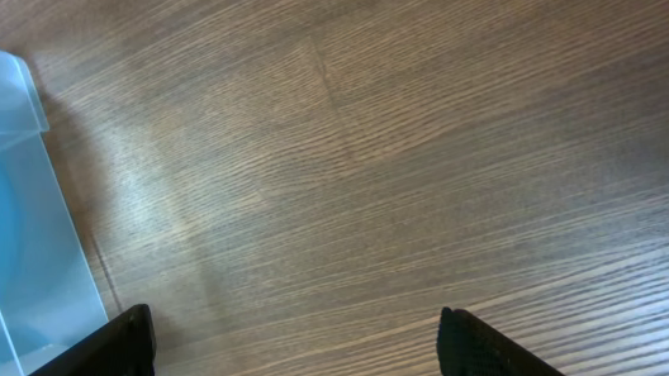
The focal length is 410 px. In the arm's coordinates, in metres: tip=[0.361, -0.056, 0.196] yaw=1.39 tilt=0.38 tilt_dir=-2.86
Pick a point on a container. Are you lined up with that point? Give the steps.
Container: at (10, 304)
Where the gripper would land: (358, 198)
Error right in the picture ≈ -0.205 m
Error up in the picture ≈ -0.059 m
Picture right, in the arm's axes = (cos(yaw), sin(yaw)) = (cos(1.39), sin(1.39)) = (0.180, 0.984)
Picture up, in the arm's axes = (-sin(yaw), cos(yaw)) = (-0.984, 0.180)
Move = error right × picture right + error up × picture up = -0.205 × (0.180, 0.984) + (-0.059) × (-0.984, 0.180) = (0.021, -0.212) m
New position = tip + move = (0.361, -0.056) + (0.021, -0.212) = (0.382, -0.268) m
Distance to move = √(0.021² + (-0.212)²) = 0.213 m
Lined up (within 0.02 m)? 0.213 ≥ 0.02, so no
